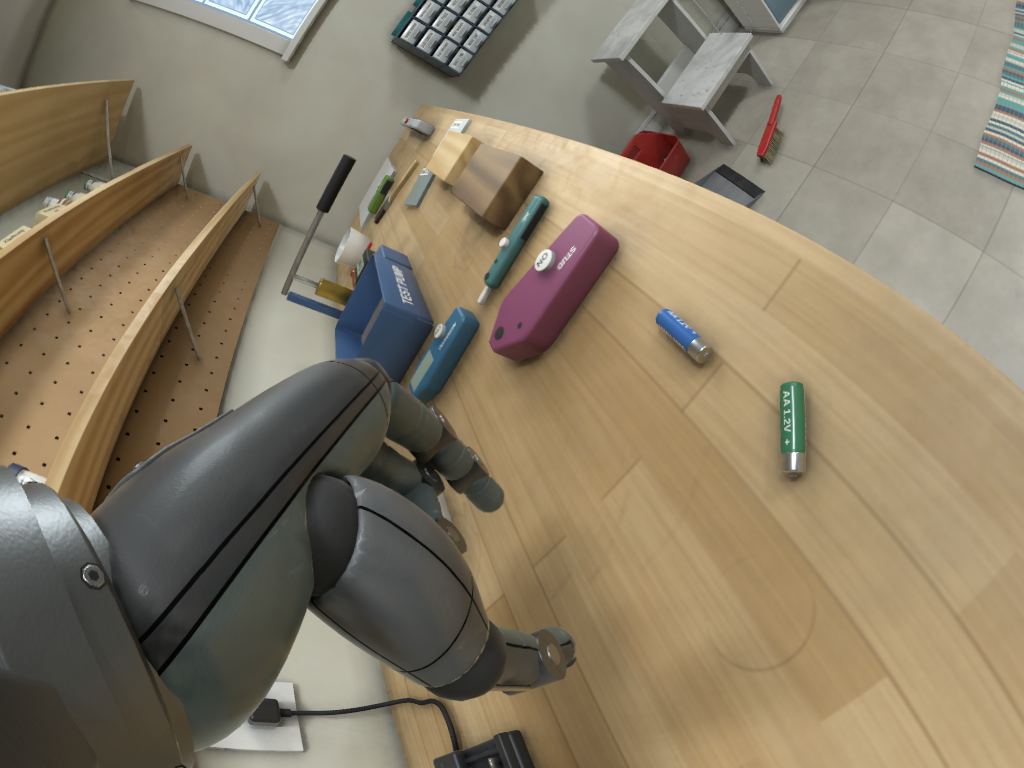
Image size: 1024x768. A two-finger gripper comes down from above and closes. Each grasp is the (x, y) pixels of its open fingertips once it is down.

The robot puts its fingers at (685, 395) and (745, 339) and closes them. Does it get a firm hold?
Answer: No

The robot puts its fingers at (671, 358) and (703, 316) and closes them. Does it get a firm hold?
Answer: Yes

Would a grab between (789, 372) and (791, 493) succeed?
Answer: Yes

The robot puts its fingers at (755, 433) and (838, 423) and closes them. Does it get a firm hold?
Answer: Yes

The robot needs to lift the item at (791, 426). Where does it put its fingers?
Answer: [[767, 433], [826, 427]]

